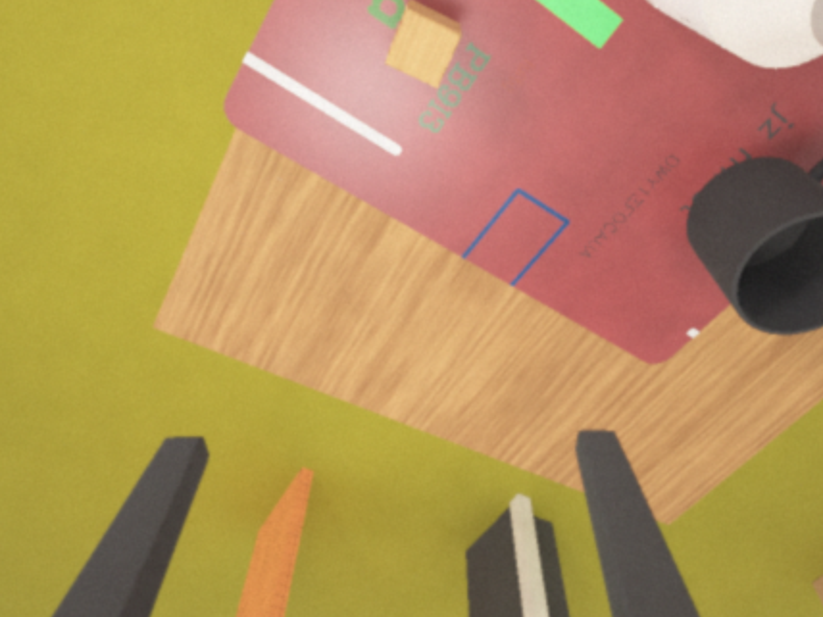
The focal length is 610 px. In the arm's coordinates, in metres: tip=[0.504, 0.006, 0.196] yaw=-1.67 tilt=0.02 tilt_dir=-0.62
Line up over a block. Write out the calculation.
Block: at (423, 43)
Where the gripper would land: (419, 71)
Error right in the picture ≈ 0.003 m
Error up in the picture ≈ 0.015 m
Picture right, in the arm's axes = (cos(yaw), sin(yaw)) = (cos(-1.67), sin(-1.67)) = (-0.099, -0.995)
Picture up, in the arm's axes = (-sin(yaw), cos(yaw)) = (0.995, -0.099)
Move = error right × picture right + error up × picture up = 0.003 × (-0.099, -0.995) + 0.015 × (0.995, -0.099) = (0.015, -0.004) m
Goal = tip + move = (0.504, 0.006) + (0.015, -0.004) = (0.519, 0.002) m
Length of the move = √(0.015² + (-0.004)²) = 0.016 m
Already lined up (within 0.02 m)? 0.016 < 0.02, so yes
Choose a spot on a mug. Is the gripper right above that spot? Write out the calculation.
Mug: at (800, 256)
Where the gripper would land: (419, 71)
Error right in the picture ≈ 0.258 m
Error up in the picture ≈ -0.131 m
Picture right, in the arm's axes = (cos(yaw), sin(yaw)) = (cos(-1.67), sin(-1.67)) = (-0.099, -0.995)
Picture up, in the arm's axes = (-sin(yaw), cos(yaw)) = (0.995, -0.099)
Move = error right × picture right + error up × picture up = 0.258 × (-0.099, -0.995) + (-0.131) × (0.995, -0.099) = (-0.156, -0.244) m
Goal = tip + move = (0.504, 0.006) + (-0.156, -0.244) = (0.348, -0.238) m
Length of the move = √((-0.156)² + (-0.244)²) = 0.290 m
Lined up (within 0.02 m)? 0.290 ≥ 0.02, so no
